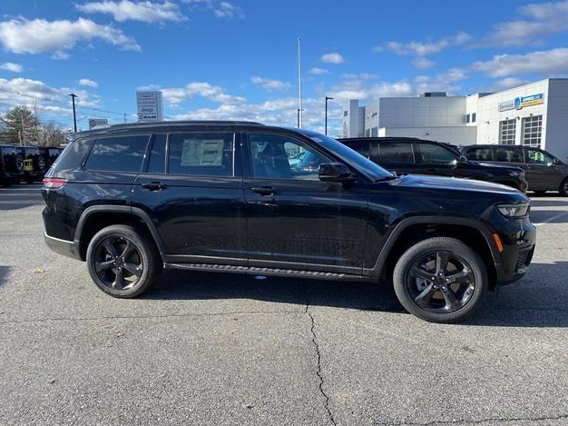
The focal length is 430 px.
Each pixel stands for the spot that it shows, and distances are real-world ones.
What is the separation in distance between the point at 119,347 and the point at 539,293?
4.32m

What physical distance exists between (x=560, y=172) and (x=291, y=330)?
13185 millimetres

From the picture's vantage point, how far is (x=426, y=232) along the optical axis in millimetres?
4048

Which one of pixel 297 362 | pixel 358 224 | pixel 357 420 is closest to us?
pixel 357 420

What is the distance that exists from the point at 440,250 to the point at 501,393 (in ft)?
4.49

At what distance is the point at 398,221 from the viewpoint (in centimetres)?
391

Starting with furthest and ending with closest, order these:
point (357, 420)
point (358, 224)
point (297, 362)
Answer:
1. point (358, 224)
2. point (297, 362)
3. point (357, 420)

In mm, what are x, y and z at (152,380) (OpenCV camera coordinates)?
(-934, 1190, 3049)

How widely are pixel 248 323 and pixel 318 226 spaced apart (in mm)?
1128

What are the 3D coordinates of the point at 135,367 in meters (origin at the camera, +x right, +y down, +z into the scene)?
(-1.12, 1.16, 3.23)

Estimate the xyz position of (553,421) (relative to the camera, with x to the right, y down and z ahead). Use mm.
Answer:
(1605, 1241, 2534)

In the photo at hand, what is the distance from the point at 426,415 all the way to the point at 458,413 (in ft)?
0.65

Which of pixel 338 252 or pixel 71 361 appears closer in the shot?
pixel 71 361

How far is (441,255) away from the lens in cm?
393

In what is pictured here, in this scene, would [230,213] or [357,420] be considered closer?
[357,420]

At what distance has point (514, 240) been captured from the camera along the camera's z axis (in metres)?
3.81

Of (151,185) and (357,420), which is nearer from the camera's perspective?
(357,420)

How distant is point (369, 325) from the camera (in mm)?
3939

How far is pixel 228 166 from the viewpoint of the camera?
4367mm

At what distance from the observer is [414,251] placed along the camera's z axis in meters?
3.94

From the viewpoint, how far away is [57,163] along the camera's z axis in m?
4.94

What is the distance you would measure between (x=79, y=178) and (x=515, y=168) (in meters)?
9.27

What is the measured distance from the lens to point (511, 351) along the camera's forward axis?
11.2 feet
